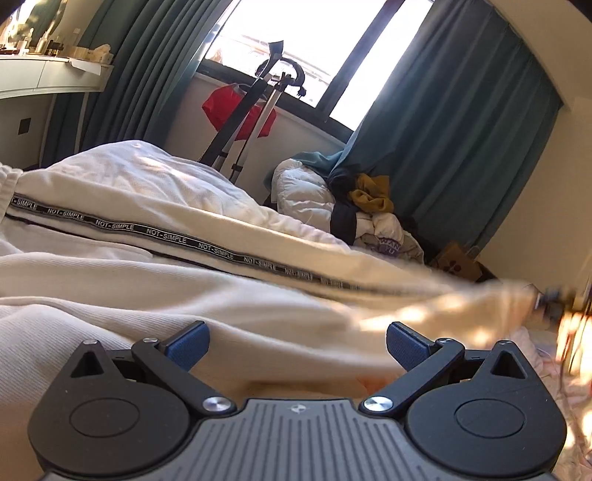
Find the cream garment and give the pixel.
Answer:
(222,296)

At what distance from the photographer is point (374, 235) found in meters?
1.19

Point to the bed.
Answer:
(548, 355)

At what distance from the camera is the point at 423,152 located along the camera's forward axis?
154.0cm

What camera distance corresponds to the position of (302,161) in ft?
4.35

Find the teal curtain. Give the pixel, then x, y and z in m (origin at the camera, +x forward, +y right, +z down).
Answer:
(463, 130), at (1.474, 1.112, -0.856)

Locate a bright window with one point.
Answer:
(315,41)

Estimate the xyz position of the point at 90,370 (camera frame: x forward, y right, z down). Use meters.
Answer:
(0.071, -0.074, 0.041)

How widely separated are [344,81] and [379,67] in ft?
0.90

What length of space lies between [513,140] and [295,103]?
1685 millimetres

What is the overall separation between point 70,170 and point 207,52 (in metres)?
1.48

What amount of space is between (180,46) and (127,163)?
126.4 centimetres

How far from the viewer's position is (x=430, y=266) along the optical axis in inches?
69.72

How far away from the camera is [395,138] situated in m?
1.42

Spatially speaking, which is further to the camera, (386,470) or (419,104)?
(419,104)

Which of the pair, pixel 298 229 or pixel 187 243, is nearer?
pixel 187 243

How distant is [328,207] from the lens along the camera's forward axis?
114.9 centimetres

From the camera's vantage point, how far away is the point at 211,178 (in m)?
0.48

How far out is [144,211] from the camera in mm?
245

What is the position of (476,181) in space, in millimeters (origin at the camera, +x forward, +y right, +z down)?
(1653, 1298, -547)
